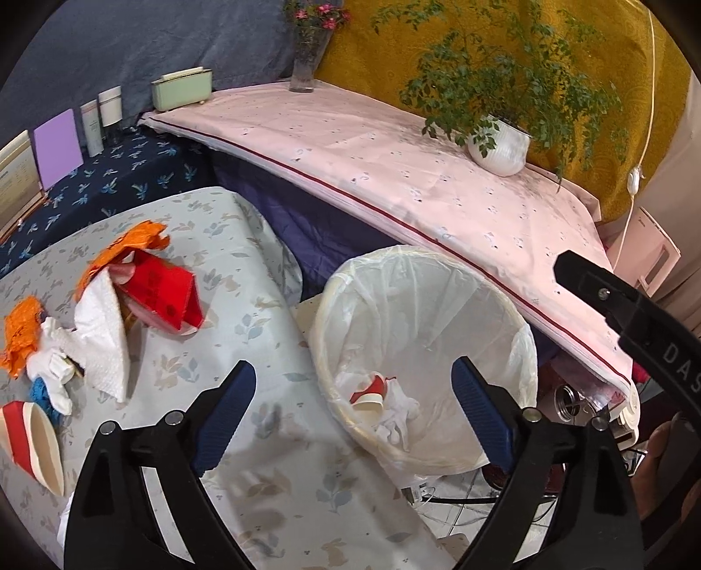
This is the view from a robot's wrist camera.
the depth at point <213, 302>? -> The camera is 239 millimetres from point <213, 302>.
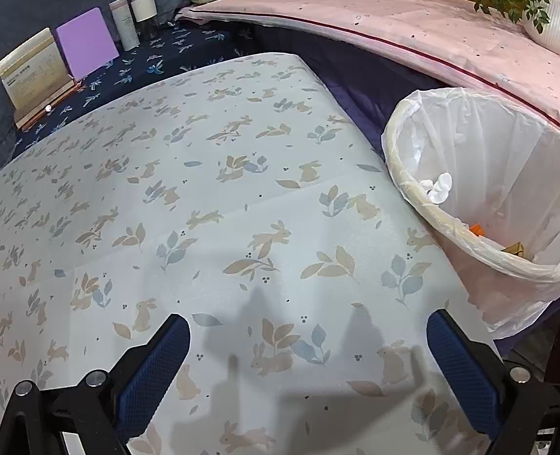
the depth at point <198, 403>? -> The camera is 148 millimetres from point <198, 403>.
